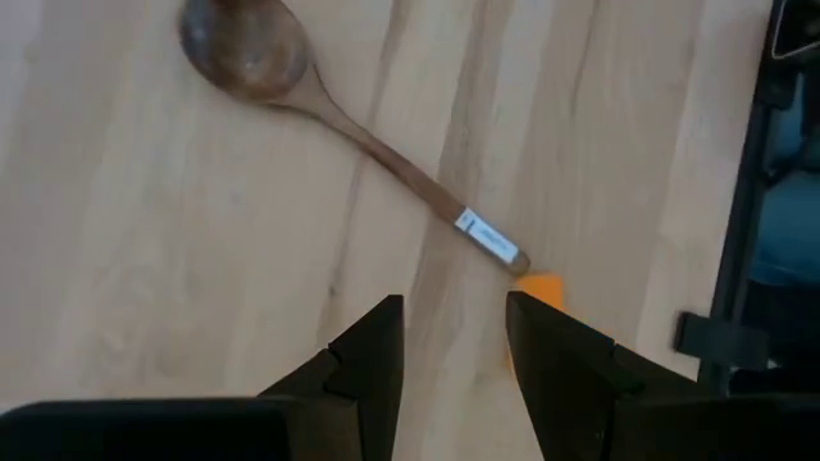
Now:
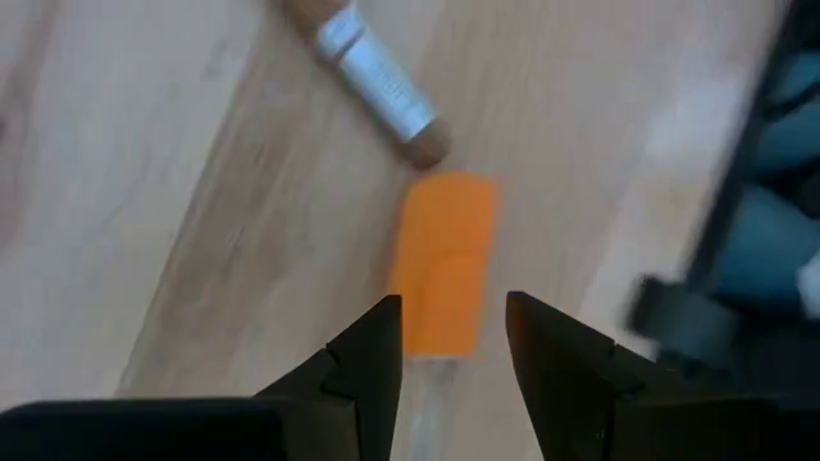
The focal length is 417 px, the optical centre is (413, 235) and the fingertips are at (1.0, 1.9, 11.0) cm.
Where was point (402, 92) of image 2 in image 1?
[500, 241]
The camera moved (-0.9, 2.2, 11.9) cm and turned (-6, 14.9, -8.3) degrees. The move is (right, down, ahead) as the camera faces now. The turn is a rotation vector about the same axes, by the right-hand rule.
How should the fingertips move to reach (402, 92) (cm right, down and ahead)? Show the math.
In image 1: (500, 241)
Lens distortion: small
With the camera's turn undone = (500, 241) rotated by (6, -14.9, 8.3) degrees = (392, 202)
Shift in y = 202 - 92 = 110 px
Pixels from centre = 202 - 235 = -33 px
Depth = (focal length * move down - pixels from centre * move ahead) / shift = (417 * 2.2 - (-33) * 11.9) / 110 = (917.4 - (-392.7)) / 110 = 1310.1 / 110 = 11.9 cm
Right of the camera = (x - centre x) * depth / focal length = (402 - 413) * 11.9 / 417 = -0.3 cm
Down from the camera = (y - centre y) * depth / focal length = (92 - 235) * 11.9 / 417 = -4.1 cm
From the fingertips = (right, down, depth) - fingertips = (-0.3, -4.1, 11.9) - (1.0, 1.9, 11.0) = (-1.3, -6.0, 0.9) cm
Is that point where the fingertips would close? no
